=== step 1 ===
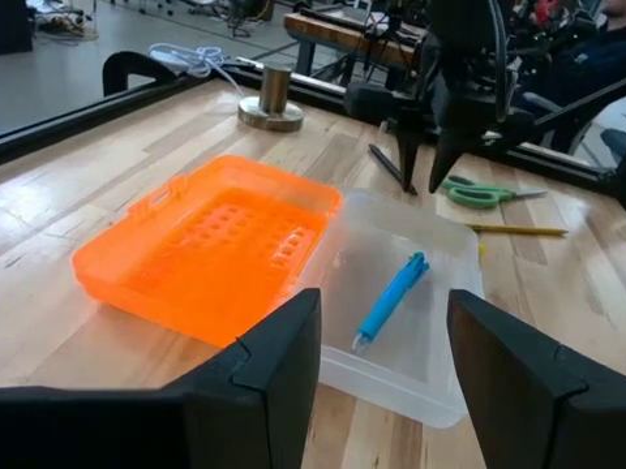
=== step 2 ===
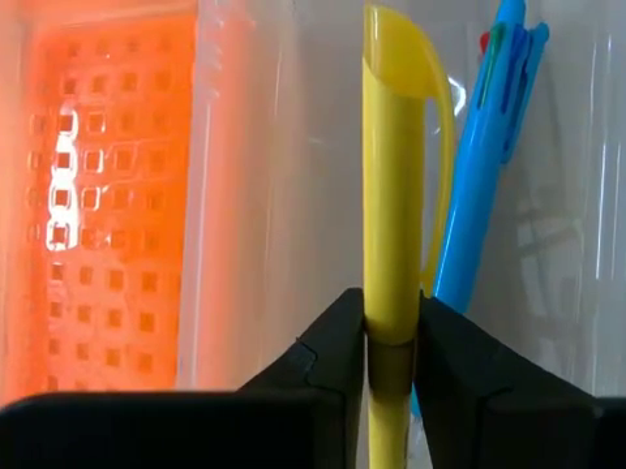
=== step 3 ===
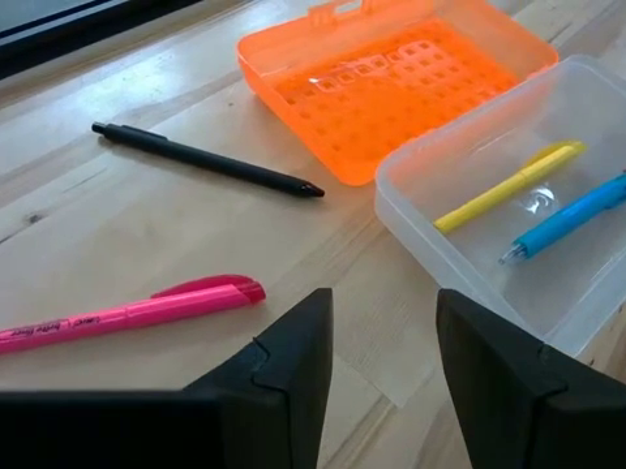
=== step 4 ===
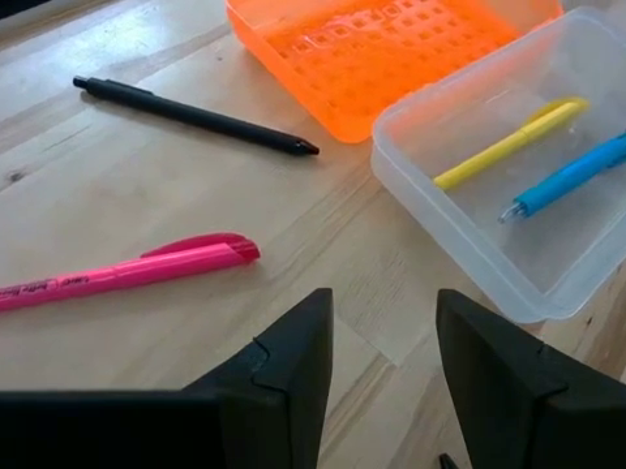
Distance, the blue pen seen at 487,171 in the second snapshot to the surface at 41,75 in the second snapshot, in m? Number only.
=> 0.21
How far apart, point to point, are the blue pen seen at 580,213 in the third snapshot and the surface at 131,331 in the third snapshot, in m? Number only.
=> 0.26
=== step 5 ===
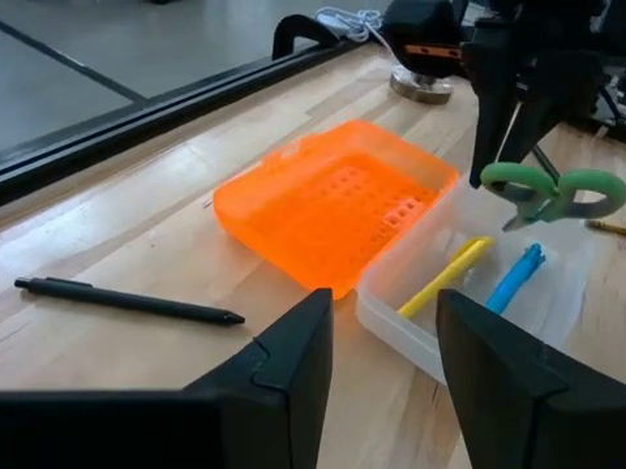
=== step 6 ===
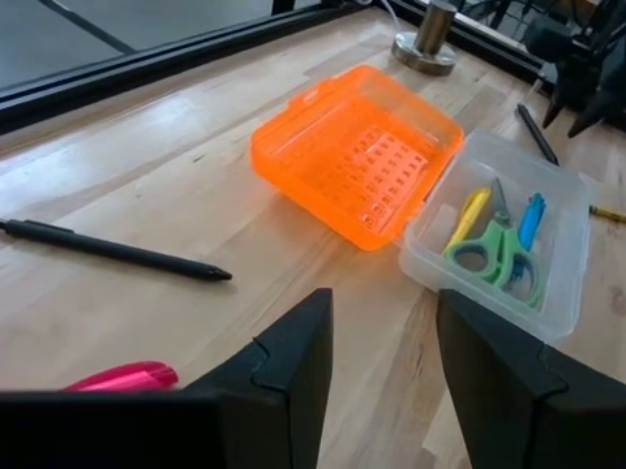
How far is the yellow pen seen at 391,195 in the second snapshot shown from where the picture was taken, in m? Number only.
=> 0.07
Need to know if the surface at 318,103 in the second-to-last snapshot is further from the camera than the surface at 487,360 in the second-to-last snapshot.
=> Yes
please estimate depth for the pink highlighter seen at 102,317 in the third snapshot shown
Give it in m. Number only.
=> 0.20
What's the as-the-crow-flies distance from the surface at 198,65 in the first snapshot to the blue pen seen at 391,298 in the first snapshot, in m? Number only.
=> 0.56
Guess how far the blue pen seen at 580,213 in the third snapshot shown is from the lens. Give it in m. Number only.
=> 0.25
